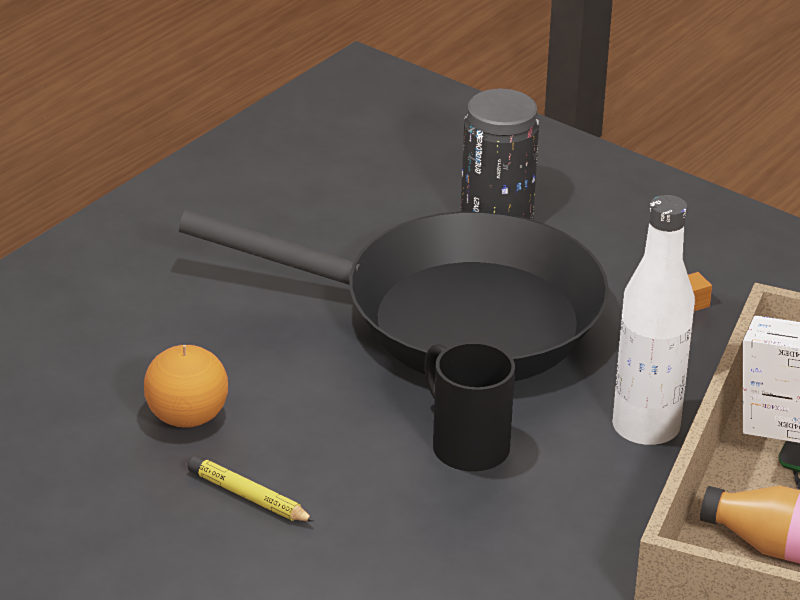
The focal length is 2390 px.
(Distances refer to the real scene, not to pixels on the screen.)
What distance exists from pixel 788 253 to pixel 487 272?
0.300 metres

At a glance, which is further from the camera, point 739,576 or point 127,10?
point 127,10

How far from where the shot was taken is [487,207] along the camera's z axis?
231.3 cm

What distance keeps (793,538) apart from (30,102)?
7.010 feet

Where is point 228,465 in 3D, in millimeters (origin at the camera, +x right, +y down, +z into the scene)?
(-147, 142, 2052)

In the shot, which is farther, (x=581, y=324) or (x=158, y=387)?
(x=581, y=324)

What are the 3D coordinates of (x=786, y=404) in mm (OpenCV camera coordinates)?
(322, 87, 1986)

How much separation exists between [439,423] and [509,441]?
66 millimetres

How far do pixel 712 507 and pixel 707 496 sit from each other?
0.010m

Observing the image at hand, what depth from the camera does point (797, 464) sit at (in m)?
2.044

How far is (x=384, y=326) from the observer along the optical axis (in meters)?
2.215

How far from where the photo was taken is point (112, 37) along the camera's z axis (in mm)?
3970

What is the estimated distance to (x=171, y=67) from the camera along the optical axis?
3.893 meters

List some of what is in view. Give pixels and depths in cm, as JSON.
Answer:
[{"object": "mug", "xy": [471, 404], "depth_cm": 201.0}, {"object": "pan", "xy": [454, 283], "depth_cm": 227.4}]

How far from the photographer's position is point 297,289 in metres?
2.267

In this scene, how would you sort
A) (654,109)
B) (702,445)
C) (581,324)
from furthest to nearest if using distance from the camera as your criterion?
(654,109)
(581,324)
(702,445)

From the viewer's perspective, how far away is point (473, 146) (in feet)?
7.495

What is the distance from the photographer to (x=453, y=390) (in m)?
2.008
